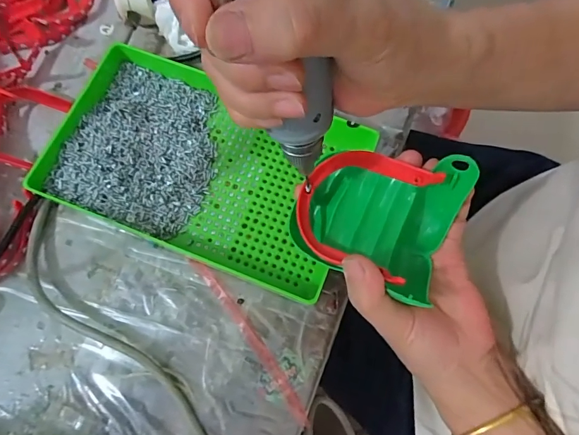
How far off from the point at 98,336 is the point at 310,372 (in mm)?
158

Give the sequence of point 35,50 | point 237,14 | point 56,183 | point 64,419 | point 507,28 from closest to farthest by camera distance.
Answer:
point 237,14, point 507,28, point 64,419, point 56,183, point 35,50

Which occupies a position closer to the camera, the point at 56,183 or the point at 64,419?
the point at 64,419

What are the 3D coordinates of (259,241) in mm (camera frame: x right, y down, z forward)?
(-24, 19, 321)

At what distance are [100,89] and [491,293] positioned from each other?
363mm

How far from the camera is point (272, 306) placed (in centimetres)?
32.0

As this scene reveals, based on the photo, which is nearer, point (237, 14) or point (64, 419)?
point (237, 14)

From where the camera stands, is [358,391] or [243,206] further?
[358,391]

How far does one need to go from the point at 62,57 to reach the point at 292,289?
0.32 m

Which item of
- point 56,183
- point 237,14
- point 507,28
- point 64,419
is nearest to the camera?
point 237,14

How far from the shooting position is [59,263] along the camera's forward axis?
32.9 centimetres

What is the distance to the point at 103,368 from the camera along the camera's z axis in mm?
303

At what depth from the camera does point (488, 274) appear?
0.31 meters

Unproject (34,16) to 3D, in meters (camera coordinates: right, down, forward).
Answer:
(-0.238, -0.187, 0.378)

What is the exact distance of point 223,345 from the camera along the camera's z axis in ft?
1.01

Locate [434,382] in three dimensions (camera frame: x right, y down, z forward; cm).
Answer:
(9.3, 10.6, 25.9)

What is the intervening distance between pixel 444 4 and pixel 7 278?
467 millimetres

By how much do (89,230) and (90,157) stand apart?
61 mm

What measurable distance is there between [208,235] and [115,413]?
0.473ft

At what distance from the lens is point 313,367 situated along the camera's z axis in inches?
12.11

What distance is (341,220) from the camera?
26.4 cm

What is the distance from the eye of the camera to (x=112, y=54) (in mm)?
354

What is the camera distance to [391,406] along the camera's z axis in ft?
1.38
